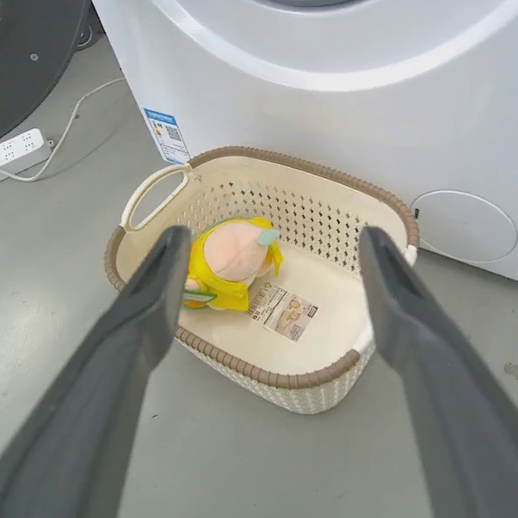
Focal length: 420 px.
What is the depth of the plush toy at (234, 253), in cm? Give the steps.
Actual size ≈ 10.3 cm
Edges: (231, 309), (236, 218)
Size in the image = √((236 − 231)² + (309 − 218)²) = 91 px
Depth = focal length × actual size ÷ size in the image = 420 × 10.3 ÷ 91 = 47.5 cm
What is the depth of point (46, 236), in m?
0.730
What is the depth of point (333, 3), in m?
0.392
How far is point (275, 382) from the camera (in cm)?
33.0
